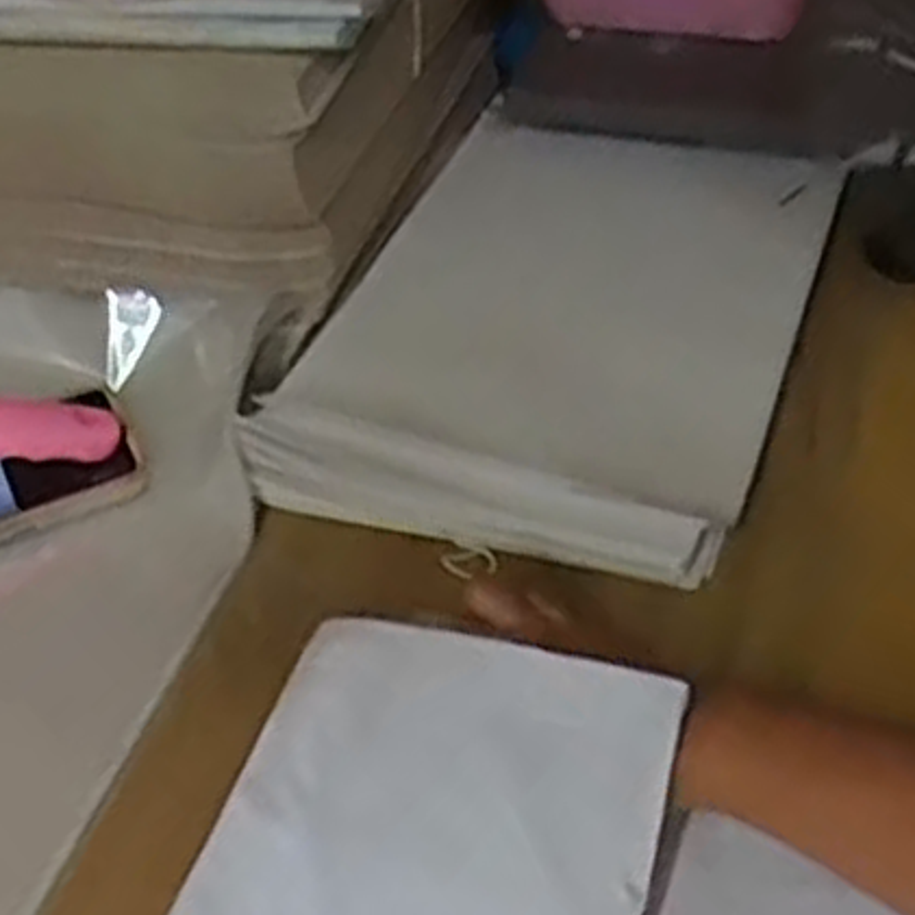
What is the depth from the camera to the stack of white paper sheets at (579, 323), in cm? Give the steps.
Edge pixels: (243, 419), (740, 517)
Actual size parallel to the image plane ≈ 25.6 cm
Size in pixels = √((740 − 243)² + (517 − 419)²) = 507 px
Focal length ≈ 1420 px
Distance = focal length × actual size ÷ size in pixels = 1420 × 25.6 ÷ 507 = 71.7 cm
